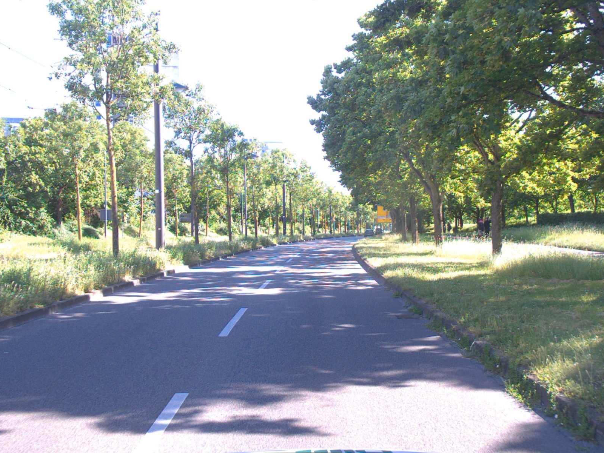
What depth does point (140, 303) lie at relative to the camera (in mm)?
12171

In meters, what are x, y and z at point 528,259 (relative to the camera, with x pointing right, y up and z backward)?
(5.69, -0.79, -15.21)

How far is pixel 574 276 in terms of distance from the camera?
44.6 ft

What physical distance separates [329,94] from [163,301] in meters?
21.1

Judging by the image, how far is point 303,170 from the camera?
66.7 meters

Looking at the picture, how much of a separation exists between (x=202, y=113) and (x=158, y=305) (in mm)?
16868

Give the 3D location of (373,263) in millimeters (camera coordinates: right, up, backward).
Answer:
(2627, -1309, -22435)

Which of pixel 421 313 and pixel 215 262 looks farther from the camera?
pixel 215 262

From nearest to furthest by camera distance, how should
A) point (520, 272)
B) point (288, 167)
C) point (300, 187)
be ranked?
1. point (520, 272)
2. point (288, 167)
3. point (300, 187)

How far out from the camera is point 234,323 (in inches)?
384

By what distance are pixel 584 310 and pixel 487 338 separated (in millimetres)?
1941

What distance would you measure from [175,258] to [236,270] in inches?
91.9

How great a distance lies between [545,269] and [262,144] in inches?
1431

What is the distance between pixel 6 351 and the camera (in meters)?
7.50

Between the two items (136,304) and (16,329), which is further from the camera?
(136,304)

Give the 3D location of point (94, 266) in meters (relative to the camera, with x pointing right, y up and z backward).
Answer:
(-4.67, -0.86, -13.81)

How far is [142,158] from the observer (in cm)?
4781

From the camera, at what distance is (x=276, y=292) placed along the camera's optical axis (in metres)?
14.3

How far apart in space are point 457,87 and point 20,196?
58032 mm

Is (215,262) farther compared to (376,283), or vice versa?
(215,262)

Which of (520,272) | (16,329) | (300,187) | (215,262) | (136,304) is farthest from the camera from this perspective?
(300,187)

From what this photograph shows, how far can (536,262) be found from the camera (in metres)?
15.2

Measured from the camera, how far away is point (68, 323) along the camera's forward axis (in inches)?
380
